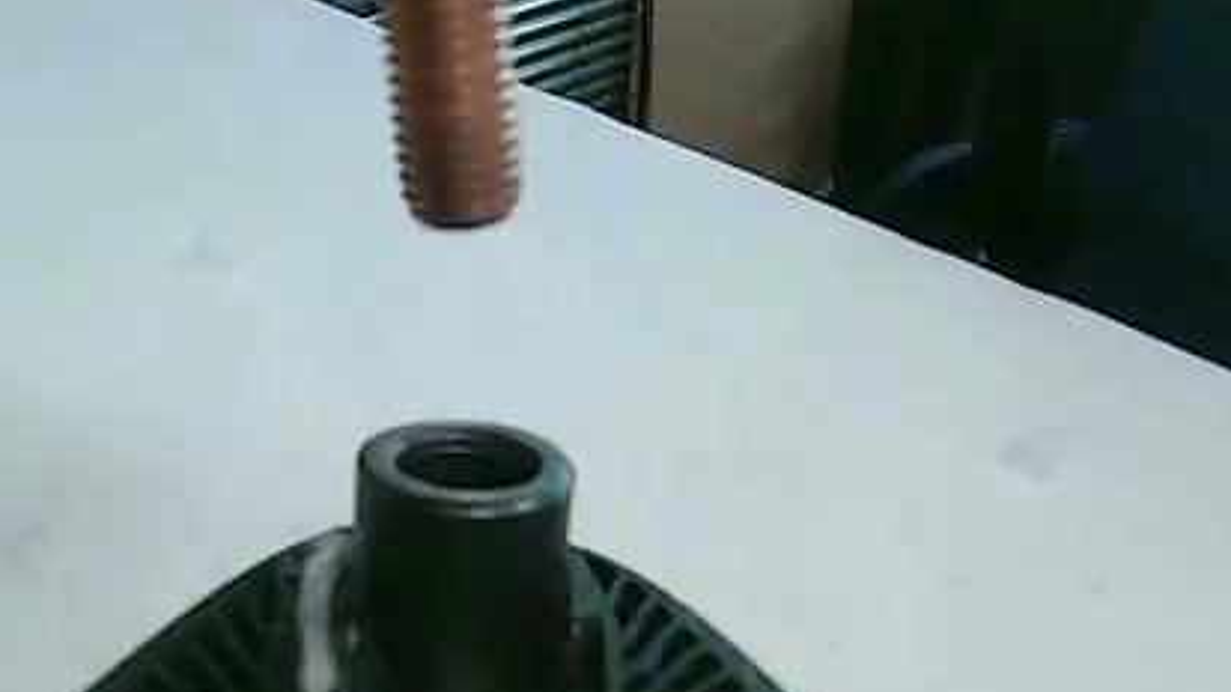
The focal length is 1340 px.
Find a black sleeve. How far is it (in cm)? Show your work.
Pixel: (463, 636)
Opposite edges: (331, 624), (569, 663)
Size in pixels = √((569 − 331)² + (663 − 624)²) = 241 px
True size ≈ 2.3 cm
Distance from the camera = focal length × true size / size in pixels = 1340 × 2.3 / 241 = 12.8 cm
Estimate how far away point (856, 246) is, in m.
0.48
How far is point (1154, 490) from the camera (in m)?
0.38
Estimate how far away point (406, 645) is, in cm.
12.4
